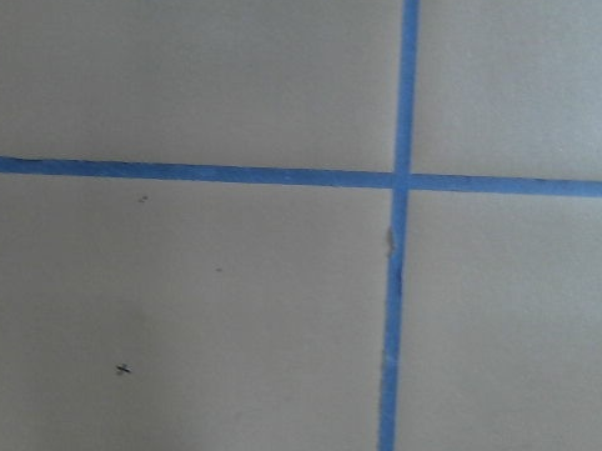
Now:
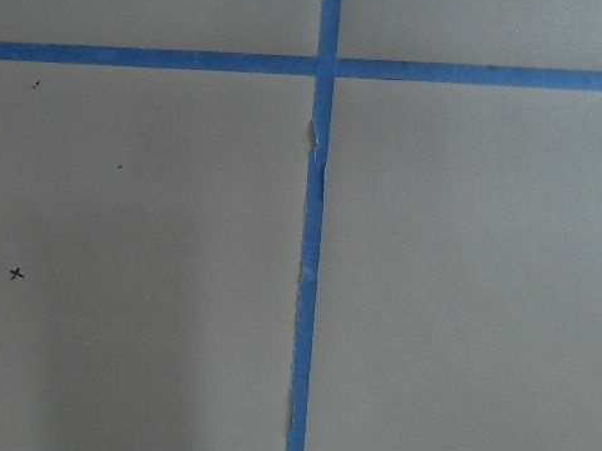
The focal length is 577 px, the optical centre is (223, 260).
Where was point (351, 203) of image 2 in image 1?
[426, 298]
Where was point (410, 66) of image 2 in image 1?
[472, 180]
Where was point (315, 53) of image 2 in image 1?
[391, 169]
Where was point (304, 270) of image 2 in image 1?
[386, 358]
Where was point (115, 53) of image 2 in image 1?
[215, 170]
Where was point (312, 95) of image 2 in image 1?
[390, 205]
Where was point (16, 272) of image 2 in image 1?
[123, 368]
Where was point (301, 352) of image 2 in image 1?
[385, 432]
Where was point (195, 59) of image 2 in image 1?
[286, 175]
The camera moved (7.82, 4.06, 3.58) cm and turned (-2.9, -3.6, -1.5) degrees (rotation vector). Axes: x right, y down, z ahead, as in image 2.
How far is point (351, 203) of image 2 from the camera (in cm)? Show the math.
In image 1: (426, 298)
Lens distortion: small
Without the rotation = (426, 298) rotated by (2.9, 3.6, 1.5) degrees = (466, 275)
Shift in x = 466 - 351 = 115 px
Pixels from centre = 466 - 223 = 243 px
Depth = (focal length * move right - pixels from centre * move ahead) / shift = (577 * 7.82 - 243 * 3.58) / 115 = (4512.14 - 869.94) / 115 = 3642.2 / 115 = 31.7 cm
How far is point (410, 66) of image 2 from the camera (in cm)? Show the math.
In image 1: (472, 180)
Lens distortion: small
Without the rotation = (472, 180) rotated by (2.9, 3.6, 1.5) degrees = (521, 154)
Shift in x = 521 - 410 = 111 px
Pixels from centre = 521 - 223 = 298 px
Depth = (focal length * move right - pixels from centre * move ahead) / shift = (577 * 7.82 - 298 * 3.58) / 111 = (4512.14 - 1066.84) / 111 = 3445.3 / 111 = 31.0 cm
